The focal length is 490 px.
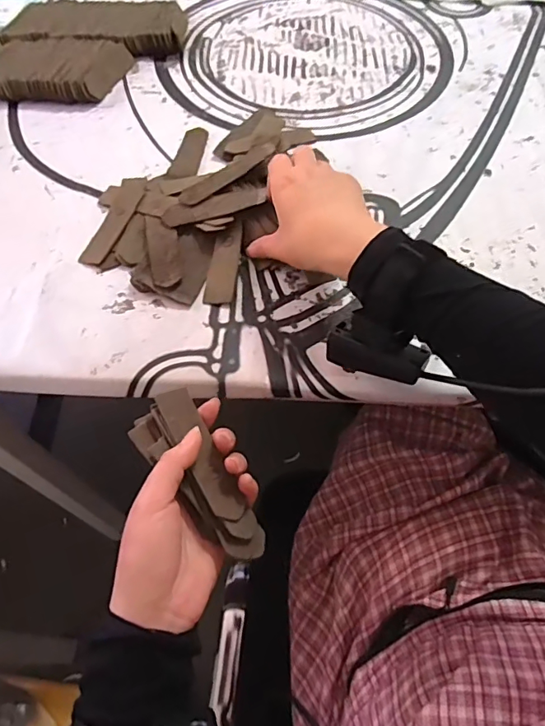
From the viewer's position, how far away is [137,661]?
0.274 metres

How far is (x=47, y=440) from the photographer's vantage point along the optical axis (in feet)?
3.683

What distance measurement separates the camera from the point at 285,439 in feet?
3.617

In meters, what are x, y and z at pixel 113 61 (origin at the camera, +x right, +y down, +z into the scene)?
(-0.195, -0.369, 0.595)

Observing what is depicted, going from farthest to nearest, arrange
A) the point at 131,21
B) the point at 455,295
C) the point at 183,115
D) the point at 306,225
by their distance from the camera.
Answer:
the point at 131,21
the point at 183,115
the point at 306,225
the point at 455,295

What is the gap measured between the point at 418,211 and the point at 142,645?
42.6cm

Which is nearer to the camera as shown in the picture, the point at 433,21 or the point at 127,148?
the point at 127,148

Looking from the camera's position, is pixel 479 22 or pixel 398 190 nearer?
pixel 398 190

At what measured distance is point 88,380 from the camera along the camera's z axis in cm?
38.9

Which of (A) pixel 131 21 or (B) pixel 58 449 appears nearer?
(A) pixel 131 21

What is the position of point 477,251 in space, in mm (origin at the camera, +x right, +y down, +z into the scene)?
(189, -103, 447)

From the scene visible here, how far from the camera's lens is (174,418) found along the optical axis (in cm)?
34.1

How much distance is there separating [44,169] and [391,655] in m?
0.572

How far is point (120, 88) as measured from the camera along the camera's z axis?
0.593m

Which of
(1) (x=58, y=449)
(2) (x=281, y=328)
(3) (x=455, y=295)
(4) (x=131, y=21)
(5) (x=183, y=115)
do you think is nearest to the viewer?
(3) (x=455, y=295)

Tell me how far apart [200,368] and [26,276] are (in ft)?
0.650

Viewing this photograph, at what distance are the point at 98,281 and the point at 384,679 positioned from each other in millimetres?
402

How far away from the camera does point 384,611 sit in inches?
16.15

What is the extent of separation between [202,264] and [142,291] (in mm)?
59

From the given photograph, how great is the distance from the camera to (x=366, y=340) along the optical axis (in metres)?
0.336

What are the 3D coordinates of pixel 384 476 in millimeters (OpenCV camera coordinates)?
(110, 111, 476)

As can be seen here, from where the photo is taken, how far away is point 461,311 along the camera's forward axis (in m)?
0.295

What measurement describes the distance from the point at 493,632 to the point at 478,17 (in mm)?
730
